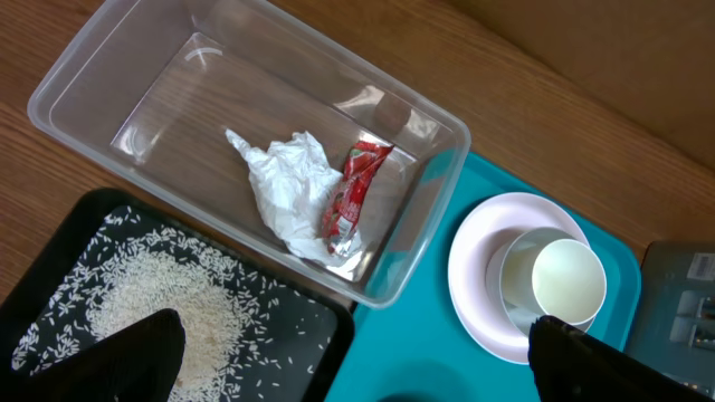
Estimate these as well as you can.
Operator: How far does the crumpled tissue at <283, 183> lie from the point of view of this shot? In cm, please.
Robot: Roughly 33.9 cm from the viewpoint.
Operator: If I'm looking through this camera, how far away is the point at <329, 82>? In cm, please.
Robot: Approximately 36.4 cm.
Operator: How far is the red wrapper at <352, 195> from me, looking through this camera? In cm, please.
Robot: About 36.2 cm.
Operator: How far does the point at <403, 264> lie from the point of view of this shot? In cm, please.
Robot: It's roughly 31.1 cm from the lens.
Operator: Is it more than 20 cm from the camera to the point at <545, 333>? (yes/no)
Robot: No
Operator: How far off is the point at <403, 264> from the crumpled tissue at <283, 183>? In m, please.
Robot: About 0.133 m.
